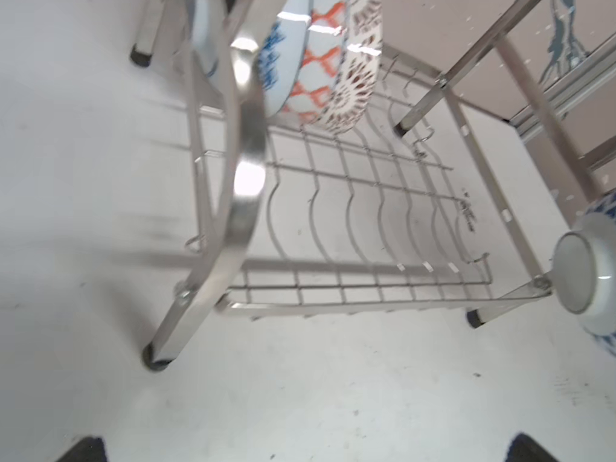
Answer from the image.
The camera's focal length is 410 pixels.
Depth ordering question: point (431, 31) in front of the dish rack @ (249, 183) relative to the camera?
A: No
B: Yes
A
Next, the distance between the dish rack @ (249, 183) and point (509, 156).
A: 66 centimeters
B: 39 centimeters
A
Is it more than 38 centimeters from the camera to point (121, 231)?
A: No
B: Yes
A
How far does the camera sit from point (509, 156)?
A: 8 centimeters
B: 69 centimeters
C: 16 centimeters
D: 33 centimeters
B
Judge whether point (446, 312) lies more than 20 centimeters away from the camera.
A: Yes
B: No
A
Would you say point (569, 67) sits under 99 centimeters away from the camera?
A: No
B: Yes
B
